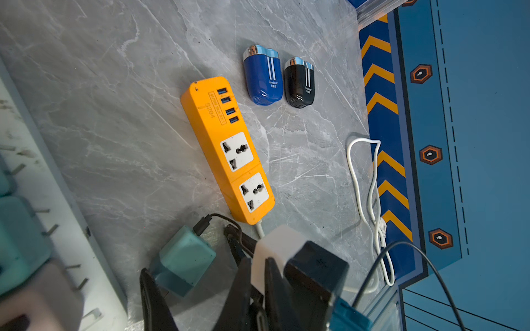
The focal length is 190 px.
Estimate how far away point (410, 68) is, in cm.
49.7
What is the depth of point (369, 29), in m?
0.570
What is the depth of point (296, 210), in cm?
30.8
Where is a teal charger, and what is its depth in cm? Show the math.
Position in the image: (179, 266)
Endpoints: (168, 241), (206, 270)
Apparent span = sqrt((206 - 168)^2 + (270 - 241)^2) = 48 px
Real span ≈ 4.5 cm
Distance = focal length * real span / apparent span = 190 * 4.5 / 48 = 17.8 cm
